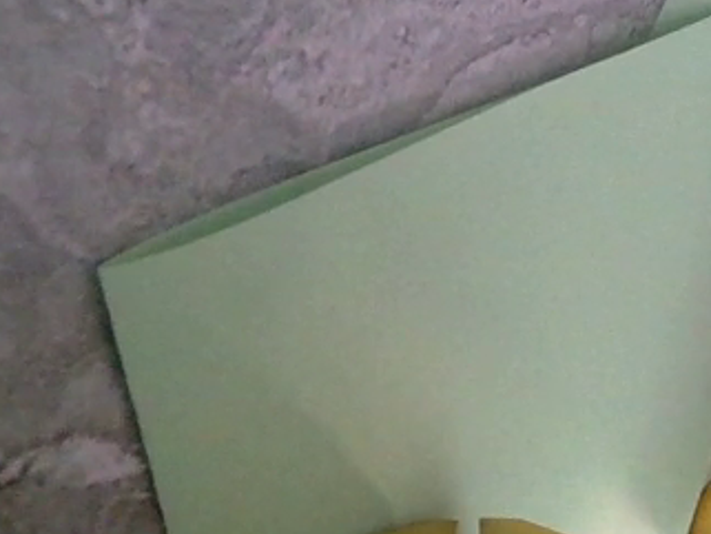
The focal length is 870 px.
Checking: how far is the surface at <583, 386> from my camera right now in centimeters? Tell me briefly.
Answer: Roughly 11 cm from the viewpoint.
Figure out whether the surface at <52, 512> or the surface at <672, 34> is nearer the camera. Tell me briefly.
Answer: The surface at <52, 512>.
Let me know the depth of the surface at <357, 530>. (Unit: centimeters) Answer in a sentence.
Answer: That's 9 cm.
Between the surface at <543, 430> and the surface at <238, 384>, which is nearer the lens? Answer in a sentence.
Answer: I'd say the surface at <238, 384>.
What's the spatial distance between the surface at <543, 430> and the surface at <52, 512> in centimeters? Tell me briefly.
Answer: 6 cm or so.
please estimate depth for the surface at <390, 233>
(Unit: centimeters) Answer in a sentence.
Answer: It's 8 cm away.
